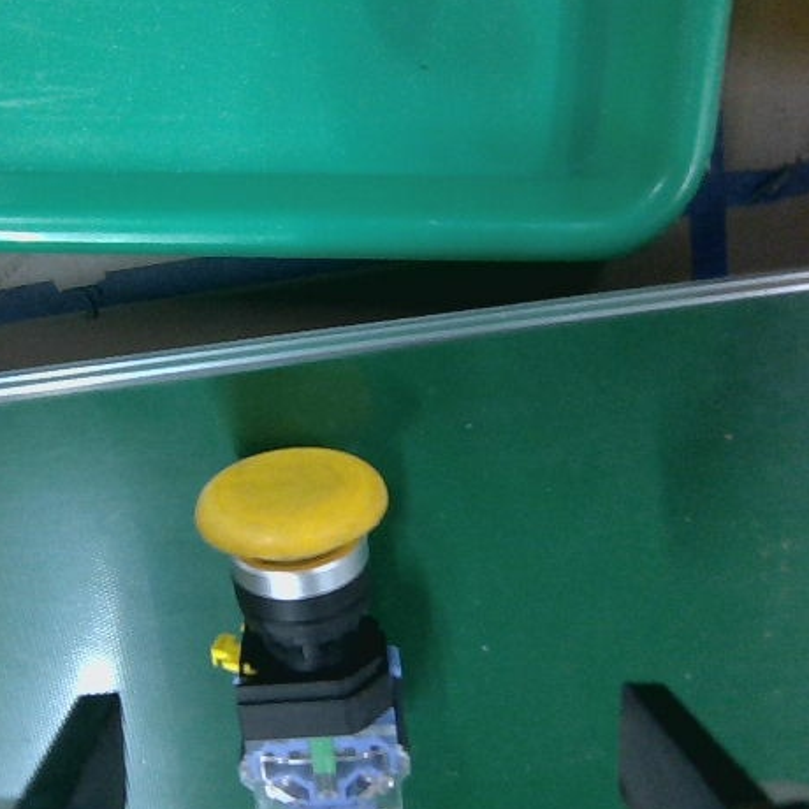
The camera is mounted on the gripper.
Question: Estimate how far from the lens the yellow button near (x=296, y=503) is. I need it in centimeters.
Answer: Looks like 17.0 centimeters.

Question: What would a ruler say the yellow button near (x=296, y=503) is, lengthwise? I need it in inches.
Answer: Probably 1.6 inches.

